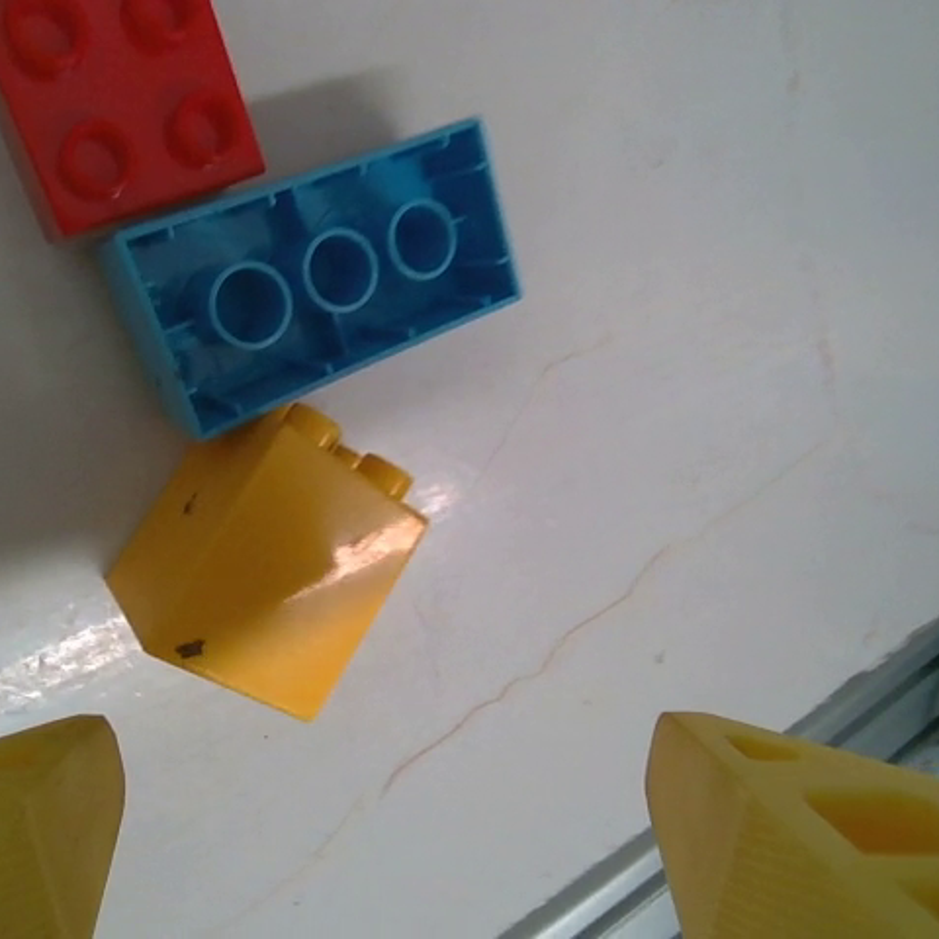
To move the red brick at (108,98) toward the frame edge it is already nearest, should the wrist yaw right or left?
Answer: Right.
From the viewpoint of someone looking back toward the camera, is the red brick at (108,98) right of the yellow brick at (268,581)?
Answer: Yes.
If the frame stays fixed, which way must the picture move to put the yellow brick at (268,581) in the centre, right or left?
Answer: Right.
